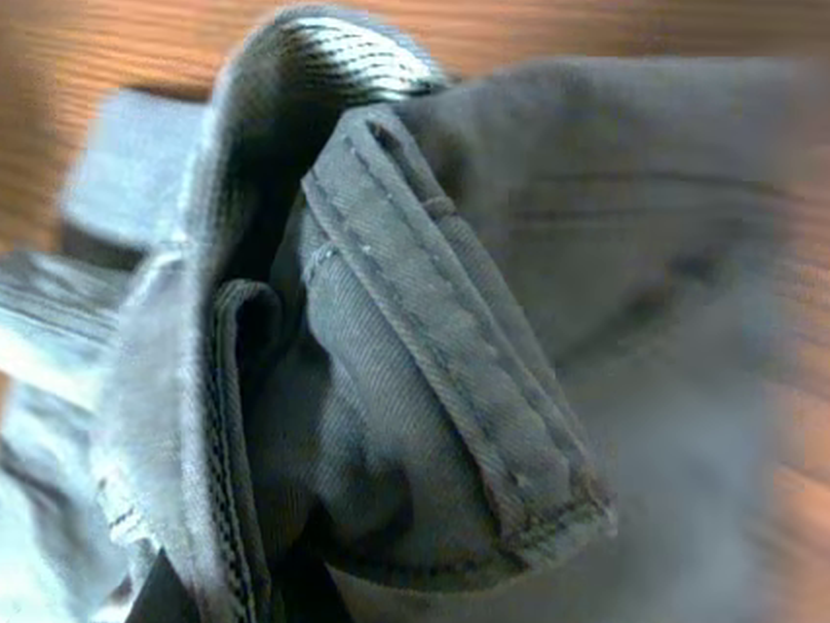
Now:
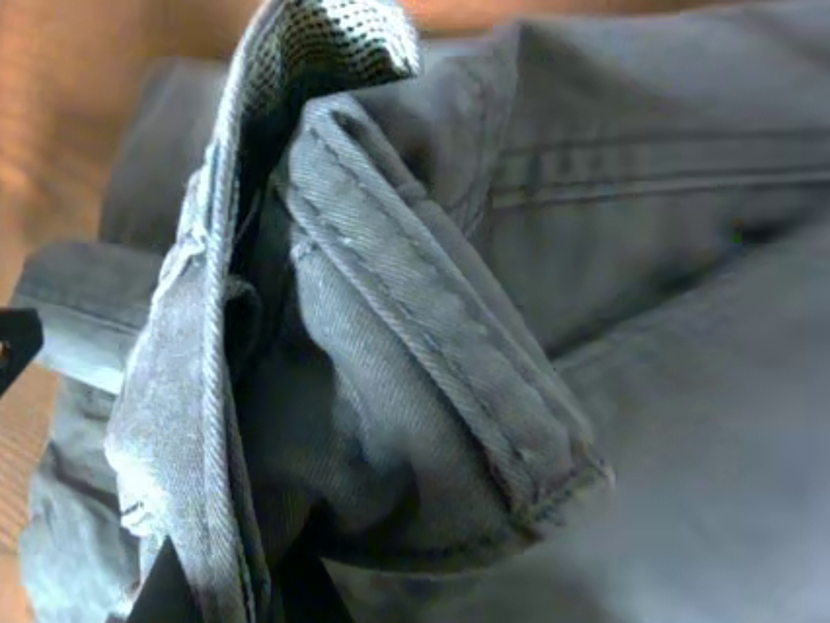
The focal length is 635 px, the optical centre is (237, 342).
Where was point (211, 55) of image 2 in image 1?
[21, 116]
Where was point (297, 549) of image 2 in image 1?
on the gripper
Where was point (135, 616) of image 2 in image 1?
on the gripper
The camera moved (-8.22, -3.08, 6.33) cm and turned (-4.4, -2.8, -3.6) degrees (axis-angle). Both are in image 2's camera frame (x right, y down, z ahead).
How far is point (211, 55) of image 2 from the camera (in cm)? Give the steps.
Same point in image 1: (21, 116)
Lens distortion: small
With the camera's turn undone = (21, 116) rotated by (4.4, 2.8, 3.6) degrees = (65, 51)
Parallax in x = 65 − 211 = -146 px
Pixels from centre = 65 − 237 = -172 px
Depth = (focal length × move right − pixels from centre × move ahead) ÷ parallax = (635 × (-8.22) − (-172) × 6.33) ÷ (-146) = (-5219.7 − (-1088.76)) ÷ (-146) = -4130.94 ÷ (-146) = 28.3 cm
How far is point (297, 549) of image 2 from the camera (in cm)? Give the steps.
Same point in image 1: it moves with the camera, so can't triangulate
Estimated depth ≈ 8.4 cm
